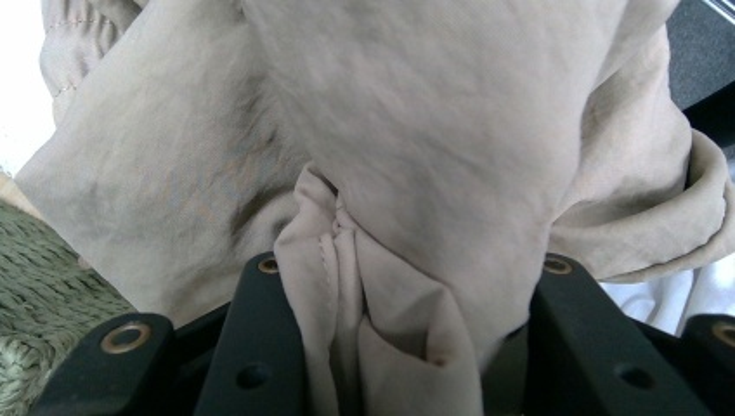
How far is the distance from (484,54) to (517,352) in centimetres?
5.0

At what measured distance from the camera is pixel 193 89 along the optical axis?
3.60 inches

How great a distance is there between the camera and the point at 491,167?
0.199 ft

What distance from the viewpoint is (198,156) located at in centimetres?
9.2

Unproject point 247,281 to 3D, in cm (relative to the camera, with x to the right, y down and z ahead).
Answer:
(-2.3, 1.4, 7.3)

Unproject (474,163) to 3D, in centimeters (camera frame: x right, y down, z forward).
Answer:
(1.7, -0.7, 6.1)

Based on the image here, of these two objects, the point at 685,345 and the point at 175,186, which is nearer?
the point at 685,345

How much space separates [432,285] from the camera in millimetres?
63

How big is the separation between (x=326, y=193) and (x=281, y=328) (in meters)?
0.031

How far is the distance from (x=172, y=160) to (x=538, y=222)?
0.271 ft

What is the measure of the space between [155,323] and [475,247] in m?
0.056

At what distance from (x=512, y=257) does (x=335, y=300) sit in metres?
0.031

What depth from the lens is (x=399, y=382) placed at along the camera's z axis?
0.191 feet

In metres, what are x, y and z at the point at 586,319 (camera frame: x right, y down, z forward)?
(0.036, 0.018, 0.061)

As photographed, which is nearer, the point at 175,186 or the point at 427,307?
the point at 427,307

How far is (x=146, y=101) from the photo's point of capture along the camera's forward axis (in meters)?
0.090

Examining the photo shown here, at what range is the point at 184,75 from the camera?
90 millimetres

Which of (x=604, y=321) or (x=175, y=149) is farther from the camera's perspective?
(x=175, y=149)

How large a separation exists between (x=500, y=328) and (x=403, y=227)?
0.024 metres

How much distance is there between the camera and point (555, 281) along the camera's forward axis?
7.1 centimetres

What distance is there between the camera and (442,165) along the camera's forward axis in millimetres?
63
